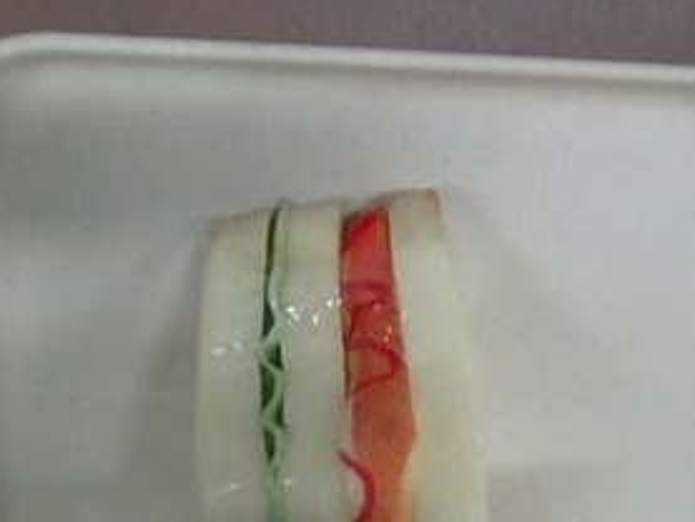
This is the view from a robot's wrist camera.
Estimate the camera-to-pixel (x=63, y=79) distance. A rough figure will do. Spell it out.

Twenty centimetres

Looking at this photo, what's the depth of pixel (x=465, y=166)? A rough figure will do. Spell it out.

Twenty centimetres

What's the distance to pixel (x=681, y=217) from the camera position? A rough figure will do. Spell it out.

Twenty-one centimetres

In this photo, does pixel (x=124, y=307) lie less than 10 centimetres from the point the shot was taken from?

Nope

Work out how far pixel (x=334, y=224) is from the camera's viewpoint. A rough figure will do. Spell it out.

Twenty centimetres

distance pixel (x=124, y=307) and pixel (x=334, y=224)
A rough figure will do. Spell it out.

Five centimetres

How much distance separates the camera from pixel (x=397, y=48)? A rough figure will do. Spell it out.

Twenty centimetres

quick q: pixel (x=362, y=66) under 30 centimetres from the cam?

Yep

